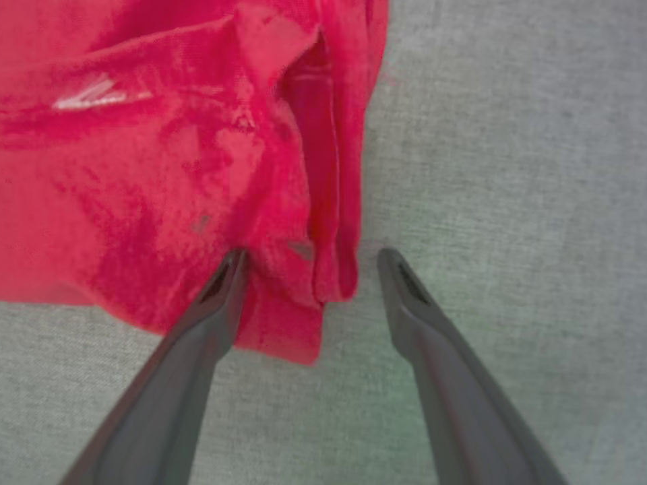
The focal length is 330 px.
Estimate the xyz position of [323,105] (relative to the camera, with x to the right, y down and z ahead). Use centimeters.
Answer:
(0.0, -4.0, 9.5)

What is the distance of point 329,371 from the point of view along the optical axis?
0.106 meters

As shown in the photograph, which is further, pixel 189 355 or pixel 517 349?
pixel 517 349

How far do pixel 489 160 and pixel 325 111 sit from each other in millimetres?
52

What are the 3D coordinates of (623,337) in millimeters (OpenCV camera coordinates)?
(100, 32, 110)

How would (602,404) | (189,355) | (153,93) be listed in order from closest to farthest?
(189,355), (153,93), (602,404)

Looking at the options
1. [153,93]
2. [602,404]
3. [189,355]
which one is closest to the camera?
[189,355]

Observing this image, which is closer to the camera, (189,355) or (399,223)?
(189,355)

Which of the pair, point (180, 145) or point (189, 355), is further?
point (180, 145)

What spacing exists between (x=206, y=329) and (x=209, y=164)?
4.8cm

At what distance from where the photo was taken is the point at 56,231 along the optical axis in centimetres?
9.3

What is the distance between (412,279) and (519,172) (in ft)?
0.163

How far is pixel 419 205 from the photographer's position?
0.102 m

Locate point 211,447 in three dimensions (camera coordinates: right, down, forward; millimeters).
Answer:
(-38, 69, 108)

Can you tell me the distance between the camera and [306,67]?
93 mm

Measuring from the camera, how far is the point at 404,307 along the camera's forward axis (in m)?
0.082

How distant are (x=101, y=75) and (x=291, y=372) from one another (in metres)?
0.105

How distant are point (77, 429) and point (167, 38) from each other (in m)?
0.130

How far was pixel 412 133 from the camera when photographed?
0.100 m

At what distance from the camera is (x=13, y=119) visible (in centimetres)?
9.1

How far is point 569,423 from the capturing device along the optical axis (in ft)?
0.371

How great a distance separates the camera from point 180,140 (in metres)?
0.093

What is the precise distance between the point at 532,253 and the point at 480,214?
0.021 meters
